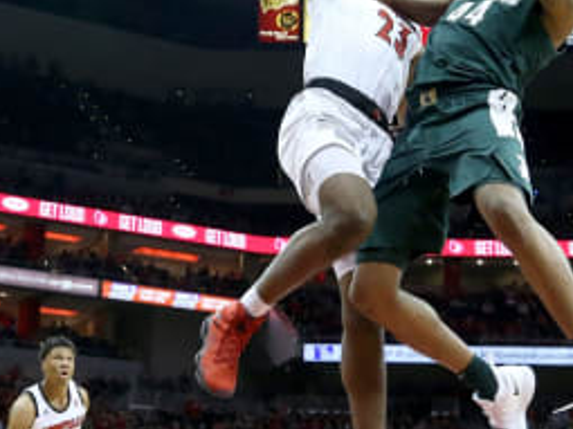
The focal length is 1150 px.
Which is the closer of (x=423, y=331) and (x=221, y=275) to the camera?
(x=423, y=331)

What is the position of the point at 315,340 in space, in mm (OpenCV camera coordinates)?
(829, 3552, 32566)

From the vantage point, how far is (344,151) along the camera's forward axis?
4.40 meters

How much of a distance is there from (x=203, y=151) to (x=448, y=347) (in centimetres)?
3269

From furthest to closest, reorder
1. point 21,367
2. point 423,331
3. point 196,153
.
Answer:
point 196,153 > point 21,367 > point 423,331

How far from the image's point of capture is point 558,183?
37161 mm

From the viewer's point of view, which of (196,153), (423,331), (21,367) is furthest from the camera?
(196,153)

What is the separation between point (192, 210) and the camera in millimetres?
34866

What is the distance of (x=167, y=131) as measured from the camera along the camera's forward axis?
36790 millimetres

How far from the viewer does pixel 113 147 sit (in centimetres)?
3588

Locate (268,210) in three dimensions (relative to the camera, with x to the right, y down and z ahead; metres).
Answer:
(-0.56, -0.15, 36.33)

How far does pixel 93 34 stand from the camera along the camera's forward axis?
37012 mm

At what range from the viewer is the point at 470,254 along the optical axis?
113ft

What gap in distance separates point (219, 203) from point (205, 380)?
31.8 meters

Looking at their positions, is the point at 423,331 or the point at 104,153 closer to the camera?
the point at 423,331

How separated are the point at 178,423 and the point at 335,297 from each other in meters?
7.40

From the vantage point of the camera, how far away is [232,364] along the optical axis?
4417 millimetres

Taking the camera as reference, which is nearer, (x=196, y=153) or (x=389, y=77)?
(x=389, y=77)

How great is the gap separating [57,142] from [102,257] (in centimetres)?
380

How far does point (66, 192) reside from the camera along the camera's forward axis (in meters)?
33.8

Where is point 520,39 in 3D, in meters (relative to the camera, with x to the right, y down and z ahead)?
(0.92, -0.69, 4.51)

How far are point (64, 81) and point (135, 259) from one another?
19.7 feet

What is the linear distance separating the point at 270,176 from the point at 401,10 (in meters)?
32.2
